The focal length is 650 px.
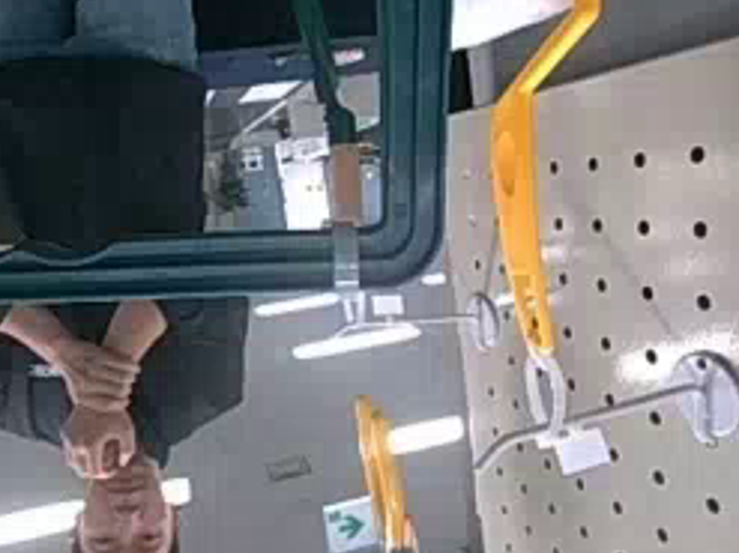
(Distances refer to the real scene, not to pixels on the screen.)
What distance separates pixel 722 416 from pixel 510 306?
0.494 feet

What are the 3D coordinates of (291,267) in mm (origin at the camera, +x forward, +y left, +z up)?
(113, 14, 2)

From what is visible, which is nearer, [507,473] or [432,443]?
[507,473]

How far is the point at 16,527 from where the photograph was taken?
10.347ft

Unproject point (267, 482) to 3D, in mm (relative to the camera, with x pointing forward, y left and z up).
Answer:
(3438, 552, -1113)

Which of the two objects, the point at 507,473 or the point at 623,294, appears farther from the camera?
the point at 507,473

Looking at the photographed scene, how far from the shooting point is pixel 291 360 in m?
4.382

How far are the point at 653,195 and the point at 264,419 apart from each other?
12.357ft

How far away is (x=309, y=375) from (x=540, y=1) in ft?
13.533

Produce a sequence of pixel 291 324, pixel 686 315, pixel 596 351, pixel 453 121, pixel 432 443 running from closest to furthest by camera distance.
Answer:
pixel 686 315, pixel 596 351, pixel 453 121, pixel 432 443, pixel 291 324

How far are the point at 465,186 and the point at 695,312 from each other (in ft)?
0.605

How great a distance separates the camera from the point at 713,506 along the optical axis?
28.6cm

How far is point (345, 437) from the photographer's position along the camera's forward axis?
12.222 feet

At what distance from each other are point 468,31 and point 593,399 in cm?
20.1

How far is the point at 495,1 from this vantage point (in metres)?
0.212

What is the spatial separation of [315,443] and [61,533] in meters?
1.430

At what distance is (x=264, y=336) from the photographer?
4.608 m

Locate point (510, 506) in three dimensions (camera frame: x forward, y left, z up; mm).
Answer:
(451, -93, -156)

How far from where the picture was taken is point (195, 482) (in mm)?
3446

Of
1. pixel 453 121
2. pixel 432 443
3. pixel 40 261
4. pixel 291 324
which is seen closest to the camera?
pixel 40 261

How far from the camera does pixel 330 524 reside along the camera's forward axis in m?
3.085

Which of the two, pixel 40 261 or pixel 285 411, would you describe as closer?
pixel 40 261

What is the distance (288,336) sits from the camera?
4.605 m
